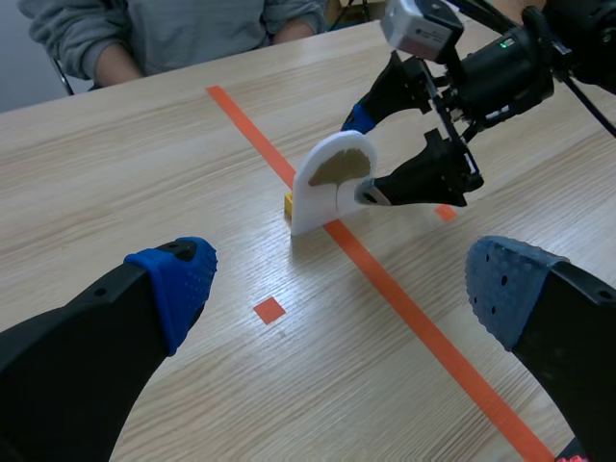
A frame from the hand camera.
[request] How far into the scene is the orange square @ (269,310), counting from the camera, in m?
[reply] 0.324 metres.
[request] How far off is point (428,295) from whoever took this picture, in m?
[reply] 0.343 metres.
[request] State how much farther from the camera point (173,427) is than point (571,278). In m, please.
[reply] 0.184 metres.
